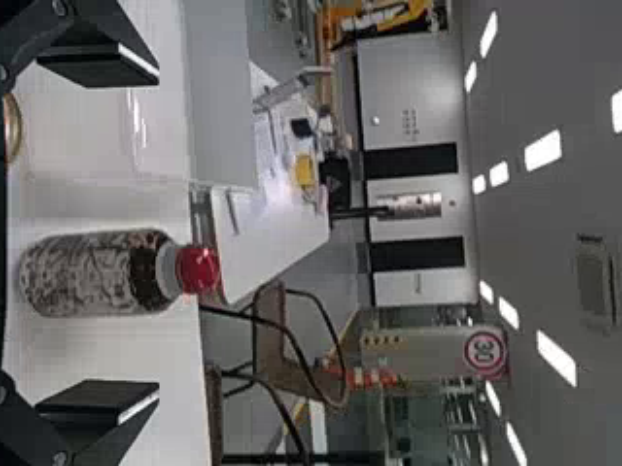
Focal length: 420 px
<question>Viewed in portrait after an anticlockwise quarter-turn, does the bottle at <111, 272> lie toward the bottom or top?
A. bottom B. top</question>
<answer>A.</answer>
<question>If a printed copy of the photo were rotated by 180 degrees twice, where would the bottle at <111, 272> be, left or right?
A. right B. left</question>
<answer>B.</answer>
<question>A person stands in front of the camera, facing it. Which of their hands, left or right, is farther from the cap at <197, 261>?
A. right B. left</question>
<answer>B.</answer>
